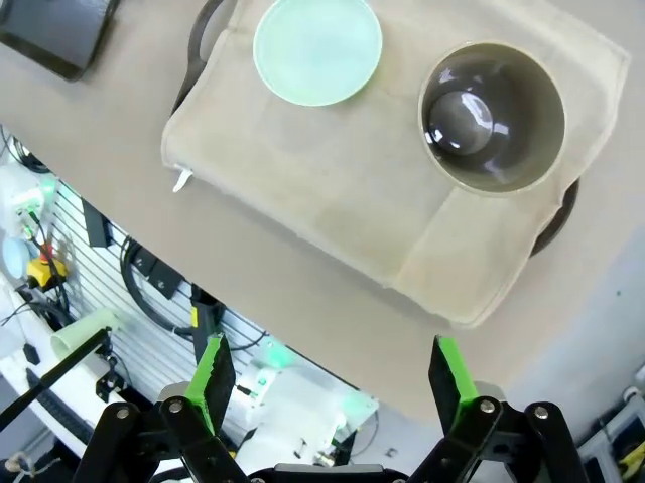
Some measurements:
[request] What's the distance to the spot at pixel column 319, row 314 from the camera position? Round it. Say it as you would aloud.
[reply] forty-three centimetres
[request] which one closer to camera, the spot at pixel column 498, row 414 or the spot at pixel column 201, row 83?
[reply] the spot at pixel column 498, row 414
[request] What's farther from the viewpoint: the spot at pixel column 321, row 88 or the spot at pixel column 220, row 313?
[reply] the spot at pixel column 220, row 313
[request] What's the z-distance of the spot at pixel column 591, row 207 from the camera? Round it. Say it as you would aloud.
[reply] thirty-one centimetres
